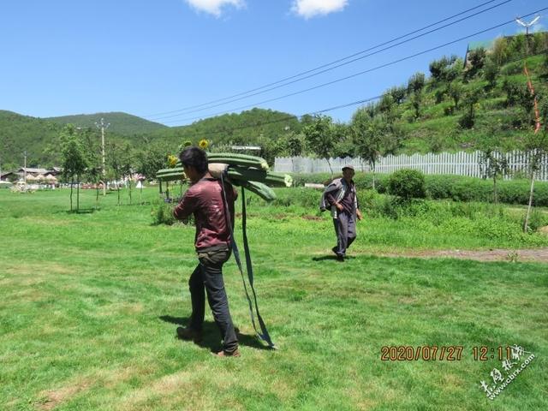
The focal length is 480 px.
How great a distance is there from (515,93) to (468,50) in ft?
67.9

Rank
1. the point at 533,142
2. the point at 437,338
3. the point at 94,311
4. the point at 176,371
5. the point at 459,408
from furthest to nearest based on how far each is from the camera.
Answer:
the point at 533,142, the point at 94,311, the point at 437,338, the point at 176,371, the point at 459,408

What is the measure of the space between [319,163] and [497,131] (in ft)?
44.0

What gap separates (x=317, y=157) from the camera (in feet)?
130

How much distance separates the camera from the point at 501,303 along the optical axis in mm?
6152

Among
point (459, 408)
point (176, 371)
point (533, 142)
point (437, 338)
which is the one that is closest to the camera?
point (459, 408)

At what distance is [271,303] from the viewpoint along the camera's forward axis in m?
6.14

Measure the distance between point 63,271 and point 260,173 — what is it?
550 cm

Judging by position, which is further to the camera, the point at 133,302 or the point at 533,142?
the point at 533,142

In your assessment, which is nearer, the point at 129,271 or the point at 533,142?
the point at 129,271

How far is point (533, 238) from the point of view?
12.4m

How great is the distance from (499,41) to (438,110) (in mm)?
13617

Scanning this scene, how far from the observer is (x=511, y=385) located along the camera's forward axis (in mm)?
3758

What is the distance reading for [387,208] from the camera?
56.5 feet

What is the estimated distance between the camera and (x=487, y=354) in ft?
14.3

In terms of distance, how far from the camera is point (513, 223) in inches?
542

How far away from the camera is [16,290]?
6.69m

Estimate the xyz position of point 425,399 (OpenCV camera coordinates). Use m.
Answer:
(1.11, 1.43, 3.51)

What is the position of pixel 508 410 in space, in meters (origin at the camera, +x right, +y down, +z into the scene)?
(1.64, 1.44, 3.35)

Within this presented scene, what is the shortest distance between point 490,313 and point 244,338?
299cm

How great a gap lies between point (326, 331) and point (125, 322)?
87.0 inches

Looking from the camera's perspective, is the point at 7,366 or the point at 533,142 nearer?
the point at 7,366

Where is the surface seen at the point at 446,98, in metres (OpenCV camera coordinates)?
(17.70, -11.02, 48.94)
